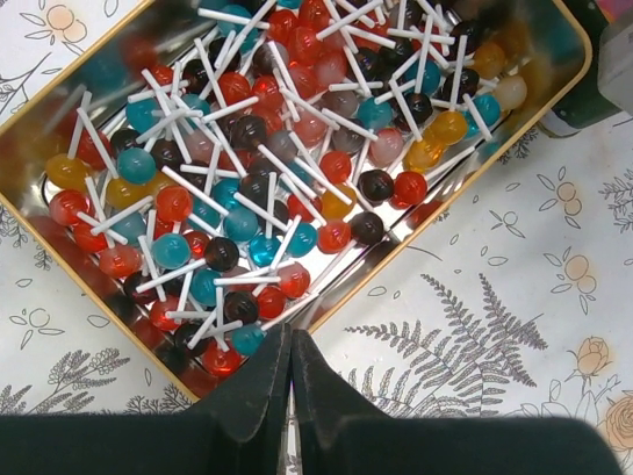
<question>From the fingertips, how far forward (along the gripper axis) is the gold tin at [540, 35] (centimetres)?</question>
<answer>Close to 10.3 cm.</answer>
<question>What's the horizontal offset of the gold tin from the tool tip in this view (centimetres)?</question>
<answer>Maybe 9.5 cm to the right.</answer>
